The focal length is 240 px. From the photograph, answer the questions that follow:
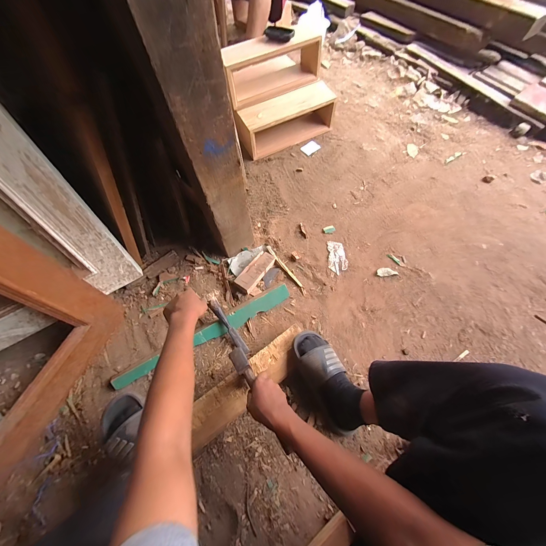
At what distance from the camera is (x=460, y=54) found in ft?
4.15

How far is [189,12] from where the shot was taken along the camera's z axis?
12.77 inches

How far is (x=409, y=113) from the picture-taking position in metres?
1.24

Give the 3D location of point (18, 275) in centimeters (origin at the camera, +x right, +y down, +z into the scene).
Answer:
(-51.8, 0.5, 49.7)

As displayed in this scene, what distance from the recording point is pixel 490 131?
1120 millimetres

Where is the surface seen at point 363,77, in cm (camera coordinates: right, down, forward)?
(49.6, -106.4, 133.0)

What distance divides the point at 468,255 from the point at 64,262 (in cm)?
122.1

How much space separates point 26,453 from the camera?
1.935ft

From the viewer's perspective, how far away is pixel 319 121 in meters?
1.12

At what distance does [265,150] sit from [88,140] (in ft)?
2.36

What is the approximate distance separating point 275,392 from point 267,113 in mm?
1013

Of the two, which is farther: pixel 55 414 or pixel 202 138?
pixel 55 414

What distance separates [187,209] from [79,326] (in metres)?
0.45

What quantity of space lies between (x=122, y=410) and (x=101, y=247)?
1.331ft

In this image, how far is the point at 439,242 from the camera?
85.0 centimetres

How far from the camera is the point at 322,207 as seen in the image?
962 millimetres

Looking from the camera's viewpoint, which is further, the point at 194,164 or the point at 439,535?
the point at 194,164

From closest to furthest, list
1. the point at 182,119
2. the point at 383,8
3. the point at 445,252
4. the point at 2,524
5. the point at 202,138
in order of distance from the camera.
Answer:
the point at 182,119
the point at 202,138
the point at 2,524
the point at 445,252
the point at 383,8

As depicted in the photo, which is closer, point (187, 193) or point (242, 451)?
point (242, 451)

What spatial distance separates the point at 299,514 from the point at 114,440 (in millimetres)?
447

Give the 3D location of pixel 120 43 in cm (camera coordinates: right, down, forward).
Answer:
(-31.0, -46.6, 49.5)

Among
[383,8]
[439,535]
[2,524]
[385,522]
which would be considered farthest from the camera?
[383,8]

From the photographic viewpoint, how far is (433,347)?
2.339 feet
